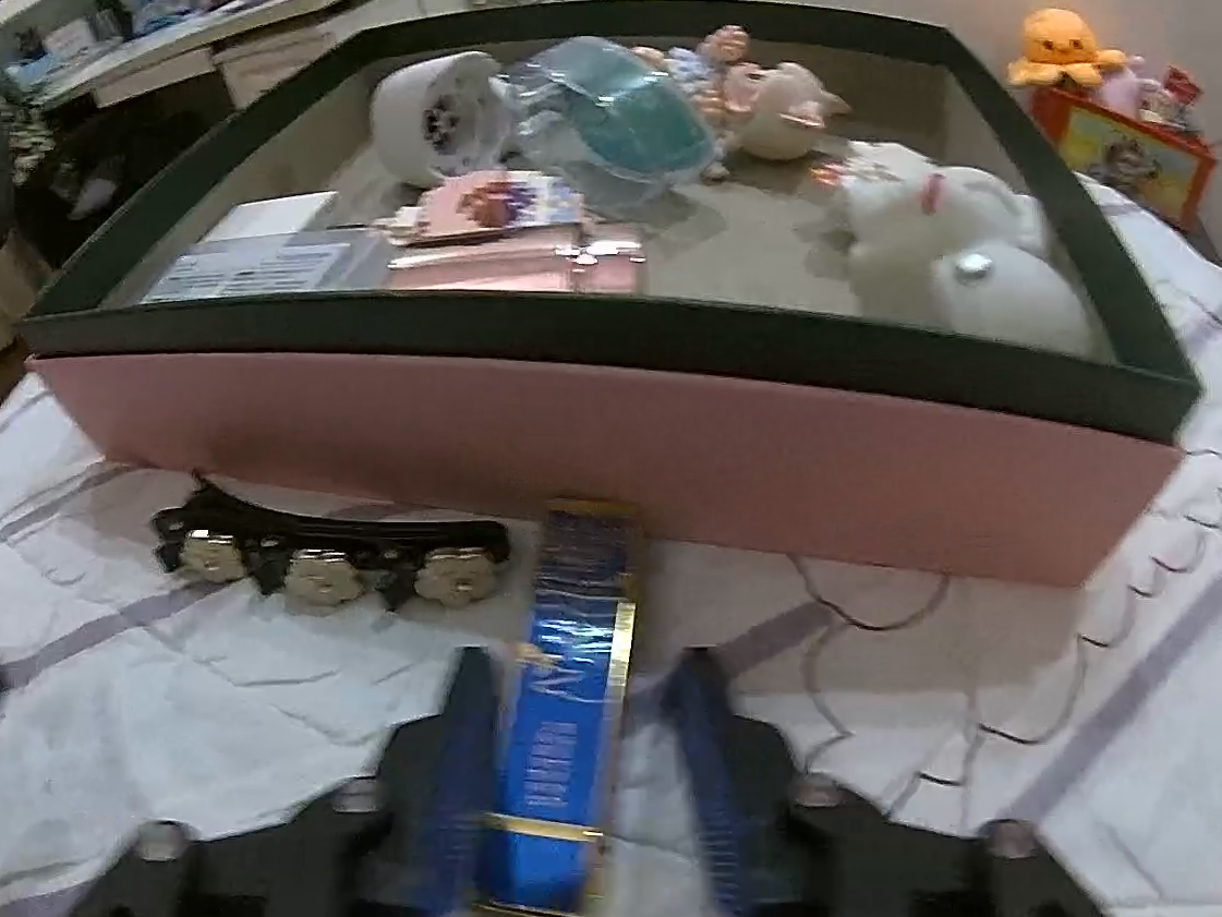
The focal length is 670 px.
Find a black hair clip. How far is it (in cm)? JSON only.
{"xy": [323, 562], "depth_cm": 13.1}
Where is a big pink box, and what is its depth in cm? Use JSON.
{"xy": [595, 453], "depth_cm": 12.1}
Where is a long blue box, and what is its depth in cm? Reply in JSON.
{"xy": [563, 736], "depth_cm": 10.4}
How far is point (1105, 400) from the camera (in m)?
0.08
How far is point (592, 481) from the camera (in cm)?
12.8
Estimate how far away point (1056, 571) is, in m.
0.11
